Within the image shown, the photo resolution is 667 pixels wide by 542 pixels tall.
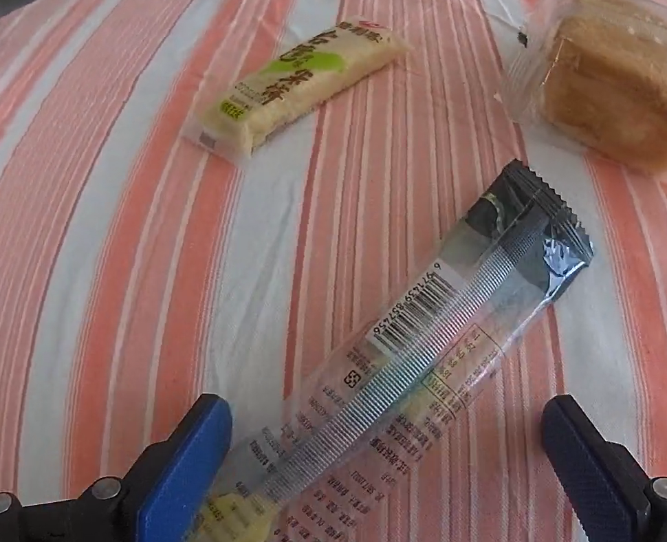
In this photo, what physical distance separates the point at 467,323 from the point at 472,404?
0.02 meters

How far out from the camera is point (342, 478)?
10.0 cm

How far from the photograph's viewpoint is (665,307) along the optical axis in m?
0.11

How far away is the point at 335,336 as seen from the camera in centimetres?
12.0

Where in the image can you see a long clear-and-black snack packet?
(397, 386)

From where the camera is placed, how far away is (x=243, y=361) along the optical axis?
120 millimetres

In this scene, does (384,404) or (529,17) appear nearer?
(384,404)

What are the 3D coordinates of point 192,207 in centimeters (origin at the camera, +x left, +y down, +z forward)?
(5.1, -2.3, 14.8)

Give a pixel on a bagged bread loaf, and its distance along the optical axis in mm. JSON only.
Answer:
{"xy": [630, 93], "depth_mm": 122}

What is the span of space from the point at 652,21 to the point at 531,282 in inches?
4.79

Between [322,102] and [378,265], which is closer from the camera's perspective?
[378,265]

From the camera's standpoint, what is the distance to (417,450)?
102mm

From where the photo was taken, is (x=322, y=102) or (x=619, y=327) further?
(x=322, y=102)

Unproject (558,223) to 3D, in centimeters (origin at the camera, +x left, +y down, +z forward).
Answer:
(-6.8, -1.5, 11.6)

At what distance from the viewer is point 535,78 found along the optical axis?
0.486 ft

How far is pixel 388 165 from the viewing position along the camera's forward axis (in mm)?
145

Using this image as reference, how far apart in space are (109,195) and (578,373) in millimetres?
182

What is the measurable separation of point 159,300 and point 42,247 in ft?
0.24

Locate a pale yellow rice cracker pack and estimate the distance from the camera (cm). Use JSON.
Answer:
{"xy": [297, 86], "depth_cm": 15.3}

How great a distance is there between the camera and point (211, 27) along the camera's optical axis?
0.680ft
